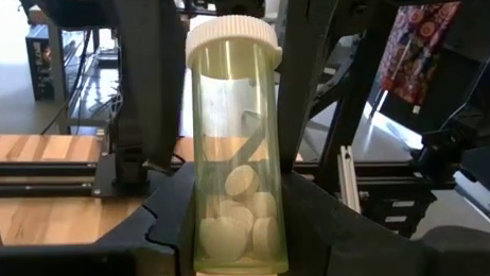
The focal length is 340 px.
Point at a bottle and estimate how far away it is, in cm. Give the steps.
Position in the image: (233, 52)
Opposite edges: (232, 16), (240, 273)
Size in pixels = √((240 - 232)² + (273 - 16)²) = 257 px
True size ≈ 6.3 cm
Depth = focal length × true size / size in pixels = 340 × 6.3 / 257 = 8.3 cm
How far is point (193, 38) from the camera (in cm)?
10.0
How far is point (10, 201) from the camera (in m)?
0.564
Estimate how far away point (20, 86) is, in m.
2.756
